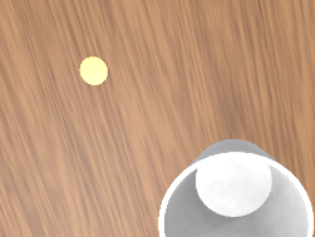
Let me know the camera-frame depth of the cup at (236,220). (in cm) 33.5 cm
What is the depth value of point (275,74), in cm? 31.9 cm
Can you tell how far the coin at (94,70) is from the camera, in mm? 334 mm
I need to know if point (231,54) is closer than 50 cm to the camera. yes
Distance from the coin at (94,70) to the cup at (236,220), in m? 0.145 m
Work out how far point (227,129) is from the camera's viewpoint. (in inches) 13.0 in
